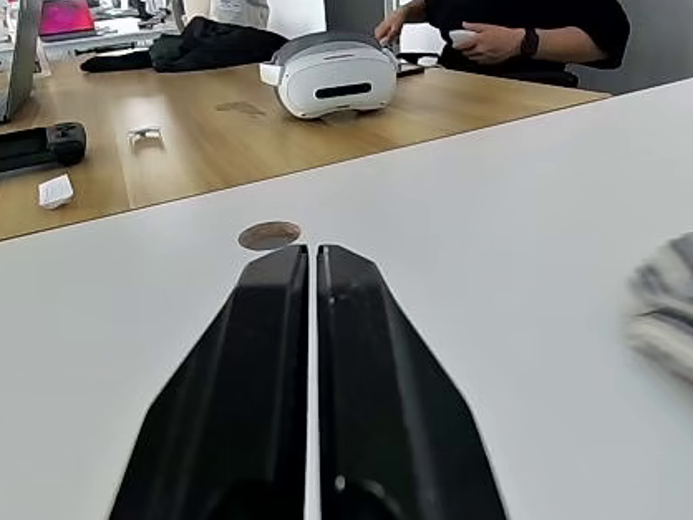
Give the depth of point 209,133 relative to the camera. Report lengths in cm.

That's 66.8 centimetres.

how far is it point 199,224 to point 667,300
Report lengths in cm.

It comes to 33.0 centimetres.

I want to know how far point 465,120 is from the camera. Report lengths in cm.

Around 62.8 centimetres.

Identify the one closer to the camera: point 667,300 or point 199,224.

Point 667,300 is nearer the lens.

